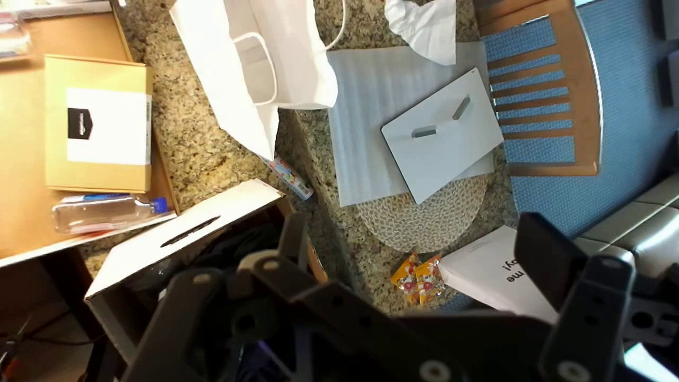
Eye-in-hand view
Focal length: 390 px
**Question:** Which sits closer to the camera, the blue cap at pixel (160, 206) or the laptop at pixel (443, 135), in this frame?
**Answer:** blue cap

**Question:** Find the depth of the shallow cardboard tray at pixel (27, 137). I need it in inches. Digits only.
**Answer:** 27.0

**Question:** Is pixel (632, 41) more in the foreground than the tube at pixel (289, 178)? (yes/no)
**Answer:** No.

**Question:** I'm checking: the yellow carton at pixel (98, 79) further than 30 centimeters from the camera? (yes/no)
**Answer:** Yes.

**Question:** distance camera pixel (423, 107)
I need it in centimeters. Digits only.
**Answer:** 86.4

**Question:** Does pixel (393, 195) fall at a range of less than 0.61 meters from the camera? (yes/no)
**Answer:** No.

